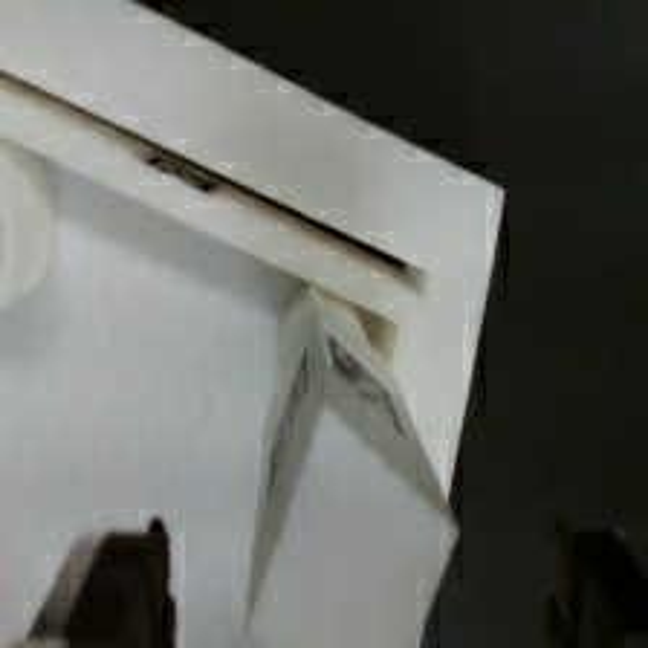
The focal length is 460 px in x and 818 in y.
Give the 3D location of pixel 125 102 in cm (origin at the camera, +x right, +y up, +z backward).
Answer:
(-5.8, 3.5, -13.1)

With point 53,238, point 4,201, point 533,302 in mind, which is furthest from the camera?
point 533,302

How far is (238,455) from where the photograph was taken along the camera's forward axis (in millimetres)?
174

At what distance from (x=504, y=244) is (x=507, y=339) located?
2.1cm

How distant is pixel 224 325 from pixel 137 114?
0.171ft

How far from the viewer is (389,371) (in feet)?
0.460

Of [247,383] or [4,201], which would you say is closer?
[4,201]

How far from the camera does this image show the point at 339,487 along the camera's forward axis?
8.5 centimetres

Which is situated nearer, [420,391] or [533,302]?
[420,391]

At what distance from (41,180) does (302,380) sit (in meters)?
0.102

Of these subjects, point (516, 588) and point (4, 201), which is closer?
point (4, 201)

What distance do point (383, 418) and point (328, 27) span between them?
0.295ft

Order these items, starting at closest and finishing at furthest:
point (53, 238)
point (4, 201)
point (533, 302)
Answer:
point (4, 201) < point (53, 238) < point (533, 302)

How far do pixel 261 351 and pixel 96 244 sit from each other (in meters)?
0.061

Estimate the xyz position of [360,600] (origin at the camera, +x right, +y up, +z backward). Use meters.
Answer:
(0.006, -0.030, -0.088)

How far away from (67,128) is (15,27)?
2.0 cm

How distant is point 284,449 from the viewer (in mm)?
104

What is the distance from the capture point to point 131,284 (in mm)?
163

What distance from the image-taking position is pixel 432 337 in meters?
0.146

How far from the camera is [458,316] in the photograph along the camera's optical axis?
0.146 m

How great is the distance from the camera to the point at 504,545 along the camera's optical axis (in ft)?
0.624

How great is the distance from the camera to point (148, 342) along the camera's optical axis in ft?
0.544

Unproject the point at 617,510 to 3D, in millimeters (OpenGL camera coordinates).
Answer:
(121, -45, -192)
